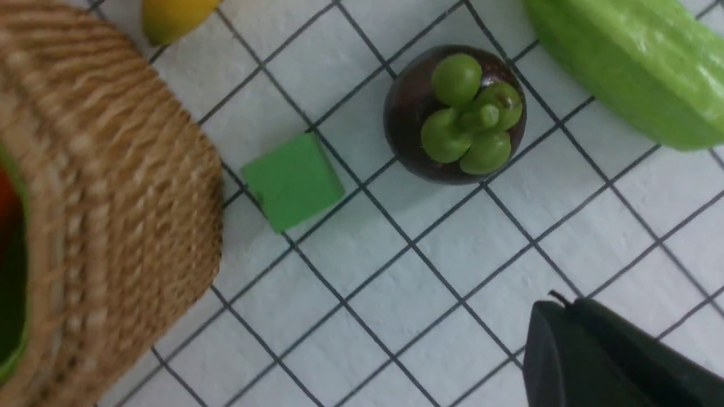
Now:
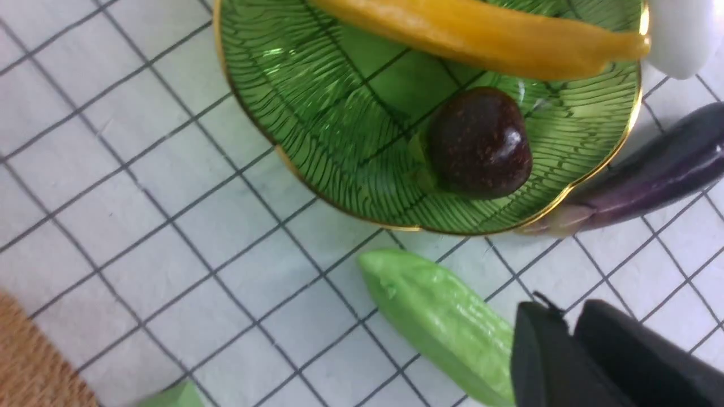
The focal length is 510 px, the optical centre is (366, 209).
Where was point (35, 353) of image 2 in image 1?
[168, 86]
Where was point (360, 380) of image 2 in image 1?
hidden
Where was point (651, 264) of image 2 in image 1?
out of view
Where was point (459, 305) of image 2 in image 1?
[654, 4]
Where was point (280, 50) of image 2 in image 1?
out of view
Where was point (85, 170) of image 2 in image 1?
out of view
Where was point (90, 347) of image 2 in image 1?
[221, 84]
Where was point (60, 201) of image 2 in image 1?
out of view
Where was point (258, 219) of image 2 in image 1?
out of view
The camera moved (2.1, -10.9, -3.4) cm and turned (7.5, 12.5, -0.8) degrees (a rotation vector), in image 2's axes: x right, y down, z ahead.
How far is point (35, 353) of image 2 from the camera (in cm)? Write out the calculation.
Match in image 1: (168, 86)
Lens distortion: small
Corrected for the turn = (168, 86) rotated by (-7.5, -12.5, 0.8) degrees = (34, 141)
Shift in y = 141 - 353 = -212 px
Pixels from centre = 141 - 209 = -68 px
Depth = (focal length * move down - pixels from centre * move ahead) / shift = (510 * (-10.9) - (-68) * (-3.4)) / (-212) = (-5559 - 231.2) / (-212) = -5790.2 / (-212) = 27.3 cm
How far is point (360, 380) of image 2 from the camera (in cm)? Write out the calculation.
Match in image 1: hidden, so can't triangulate
Depth: about 30.8 cm
